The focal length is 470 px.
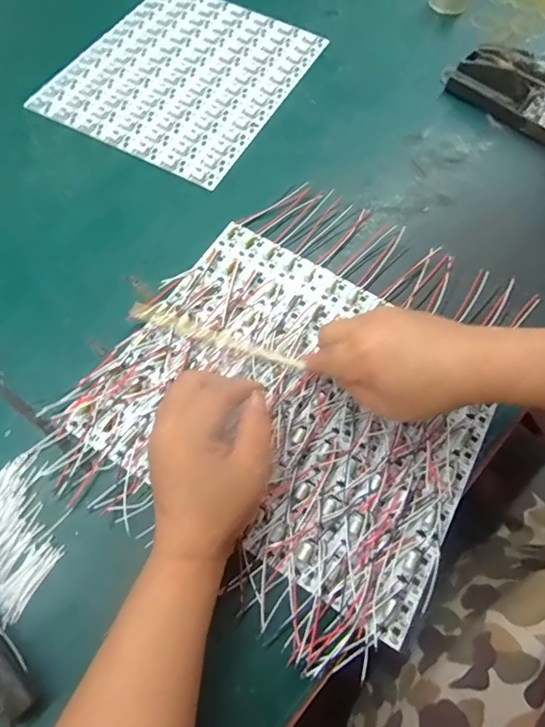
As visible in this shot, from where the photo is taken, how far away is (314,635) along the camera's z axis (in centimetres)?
31.6

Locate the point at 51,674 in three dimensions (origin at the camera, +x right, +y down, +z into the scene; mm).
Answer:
(-142, 199, 309)

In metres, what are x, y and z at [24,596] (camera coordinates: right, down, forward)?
(-0.167, 0.156, 0.322)

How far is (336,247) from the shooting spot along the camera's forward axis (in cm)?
45.3

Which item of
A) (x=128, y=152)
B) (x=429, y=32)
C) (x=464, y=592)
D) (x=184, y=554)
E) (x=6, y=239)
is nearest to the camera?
(x=184, y=554)

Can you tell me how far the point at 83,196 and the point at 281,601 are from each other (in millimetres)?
406

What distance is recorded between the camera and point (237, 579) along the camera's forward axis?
1.093 feet

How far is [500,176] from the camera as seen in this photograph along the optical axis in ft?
1.659

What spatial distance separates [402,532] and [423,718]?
0.345 ft

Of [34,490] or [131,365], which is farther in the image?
[131,365]

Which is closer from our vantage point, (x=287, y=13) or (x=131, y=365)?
(x=131, y=365)

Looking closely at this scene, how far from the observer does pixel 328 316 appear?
1.385ft

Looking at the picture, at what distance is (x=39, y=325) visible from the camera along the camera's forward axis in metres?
0.410

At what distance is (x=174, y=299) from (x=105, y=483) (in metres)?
0.165

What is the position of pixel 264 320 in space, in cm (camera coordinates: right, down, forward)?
(-0.8, -3.9, 41.5)

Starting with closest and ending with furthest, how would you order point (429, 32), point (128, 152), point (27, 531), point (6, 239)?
point (27, 531)
point (6, 239)
point (128, 152)
point (429, 32)

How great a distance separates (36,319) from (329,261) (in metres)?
0.273

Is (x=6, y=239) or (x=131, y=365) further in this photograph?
(x=6, y=239)

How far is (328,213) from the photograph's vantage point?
1.533 ft

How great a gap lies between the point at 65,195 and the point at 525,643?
523 millimetres

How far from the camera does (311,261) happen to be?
0.445 meters

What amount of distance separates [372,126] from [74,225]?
1.129 ft

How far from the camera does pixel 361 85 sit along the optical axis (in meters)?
0.550
